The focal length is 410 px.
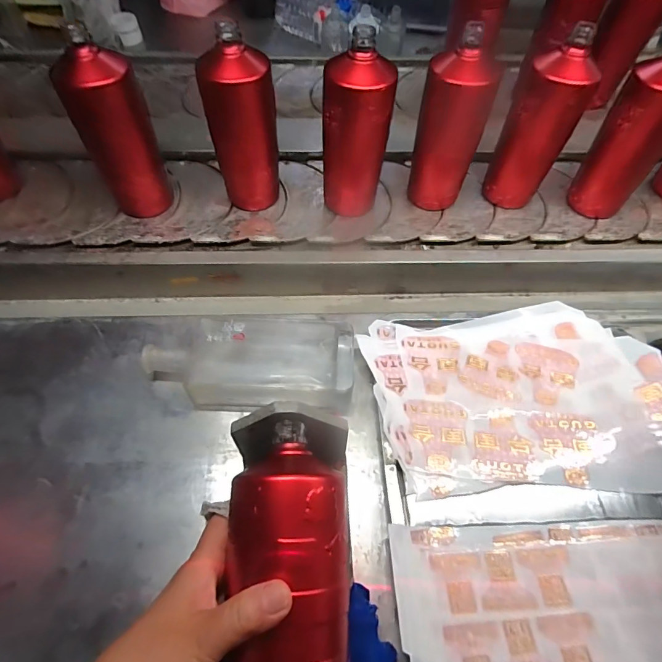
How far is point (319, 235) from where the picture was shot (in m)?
0.567

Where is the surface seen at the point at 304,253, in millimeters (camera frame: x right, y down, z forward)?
(-36, -105, 548)

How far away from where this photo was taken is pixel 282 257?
54.2cm

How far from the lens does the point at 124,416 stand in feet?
1.451

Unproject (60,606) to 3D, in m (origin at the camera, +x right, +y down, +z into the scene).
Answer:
(-0.231, 0.235, 0.346)

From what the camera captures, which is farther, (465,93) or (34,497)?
(465,93)

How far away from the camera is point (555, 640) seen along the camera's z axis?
1.095 feet

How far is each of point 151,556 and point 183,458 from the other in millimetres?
89

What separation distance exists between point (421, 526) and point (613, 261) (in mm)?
461

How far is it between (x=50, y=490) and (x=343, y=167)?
19.52 inches

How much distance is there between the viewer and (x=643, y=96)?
477 mm

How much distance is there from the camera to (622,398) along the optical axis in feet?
1.479

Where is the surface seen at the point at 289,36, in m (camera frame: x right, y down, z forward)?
(-0.102, -0.723, 0.993)

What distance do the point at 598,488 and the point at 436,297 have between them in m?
0.298

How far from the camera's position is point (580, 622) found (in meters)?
0.343

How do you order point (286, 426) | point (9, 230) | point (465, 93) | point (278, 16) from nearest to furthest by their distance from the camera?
1. point (286, 426)
2. point (465, 93)
3. point (9, 230)
4. point (278, 16)

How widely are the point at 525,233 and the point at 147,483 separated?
56.8 cm

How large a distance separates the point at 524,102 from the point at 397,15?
0.465 meters

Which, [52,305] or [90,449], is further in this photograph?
[52,305]

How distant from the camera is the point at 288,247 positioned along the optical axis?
0.560 meters

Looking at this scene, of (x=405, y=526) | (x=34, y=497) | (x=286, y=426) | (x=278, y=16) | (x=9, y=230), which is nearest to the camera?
(x=286, y=426)

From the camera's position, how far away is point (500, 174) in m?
0.579

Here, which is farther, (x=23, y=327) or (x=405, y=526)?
(x=23, y=327)
